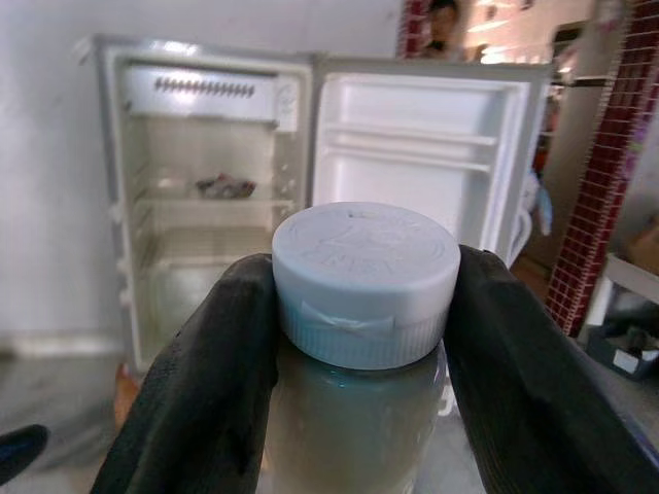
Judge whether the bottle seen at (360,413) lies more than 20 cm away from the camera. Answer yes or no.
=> No.
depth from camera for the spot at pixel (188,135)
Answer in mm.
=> 1014 mm.
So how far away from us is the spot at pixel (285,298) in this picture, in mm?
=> 78 mm.
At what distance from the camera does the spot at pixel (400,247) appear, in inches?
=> 3 in.
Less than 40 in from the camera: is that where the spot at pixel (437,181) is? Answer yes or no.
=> Yes.
